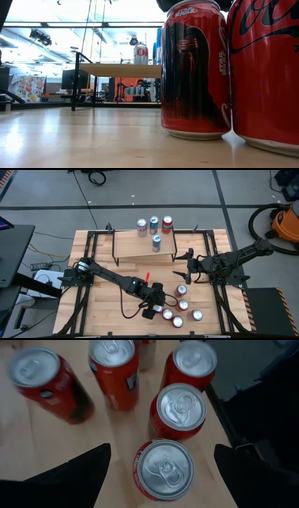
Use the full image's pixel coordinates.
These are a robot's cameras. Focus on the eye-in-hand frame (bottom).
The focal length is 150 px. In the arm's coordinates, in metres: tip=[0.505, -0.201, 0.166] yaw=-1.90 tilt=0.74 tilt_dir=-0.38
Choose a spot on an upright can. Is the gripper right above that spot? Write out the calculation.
Upright can: at (164, 469)
Going straight down, the gripper lands at: (159, 460)
Error right in the picture: about 0.004 m
Error up in the picture: about -0.008 m
Picture right, in the arm's axes = (cos(yaw), sin(yaw)) = (cos(-1.90), sin(-1.90)) = (-0.323, -0.946)
Picture up, in the arm's axes = (-sin(yaw), cos(yaw)) = (0.946, -0.323)
Move = error right * picture right + error up * picture up = 0.004 * (-0.323, -0.946) + (-0.008) * (0.946, -0.323) = (-0.009, -0.001) m
New position = tip + move = (0.505, -0.201) + (-0.009, -0.001) = (0.496, -0.202) m
Distance to move = sqrt((-0.009)^2 + (-0.001)^2) = 0.009 m
Lined up (within 0.02 m)? 0.009 < 0.02, so yes
